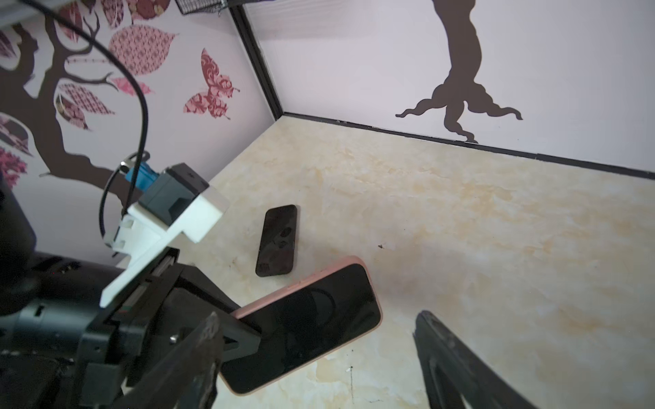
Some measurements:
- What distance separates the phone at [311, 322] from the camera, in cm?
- 19.8 cm
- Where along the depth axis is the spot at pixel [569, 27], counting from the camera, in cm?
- 34.6 cm
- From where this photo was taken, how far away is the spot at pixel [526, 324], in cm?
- 28.5 cm
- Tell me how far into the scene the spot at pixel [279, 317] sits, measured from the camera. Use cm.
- 19.2 cm
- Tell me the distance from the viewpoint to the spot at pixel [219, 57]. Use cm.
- 68.4 cm
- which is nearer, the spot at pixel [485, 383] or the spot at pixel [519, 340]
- the spot at pixel [485, 383]
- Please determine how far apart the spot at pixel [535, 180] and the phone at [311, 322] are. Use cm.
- 46.3 cm
